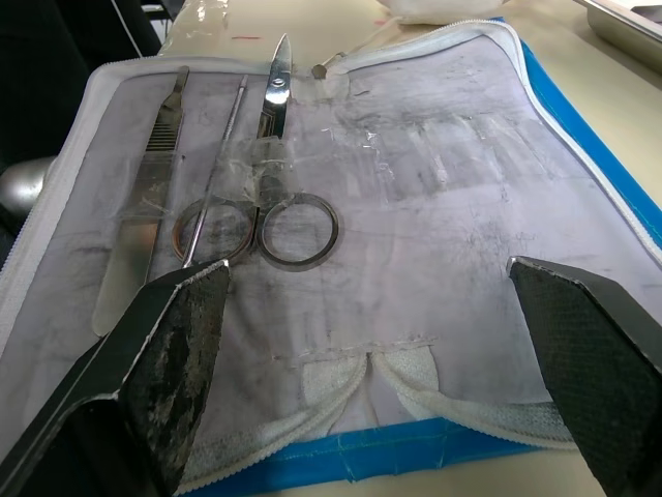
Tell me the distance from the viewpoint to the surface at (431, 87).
6.4 in.

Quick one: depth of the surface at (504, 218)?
4.4 in.

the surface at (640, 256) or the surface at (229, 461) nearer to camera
The surface at (229, 461).

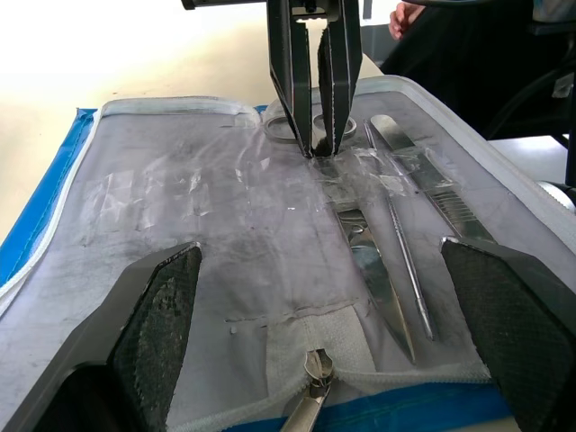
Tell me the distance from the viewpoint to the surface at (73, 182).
5.6 in.

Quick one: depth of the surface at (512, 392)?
2.6 in.

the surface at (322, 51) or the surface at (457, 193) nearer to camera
The surface at (457, 193).

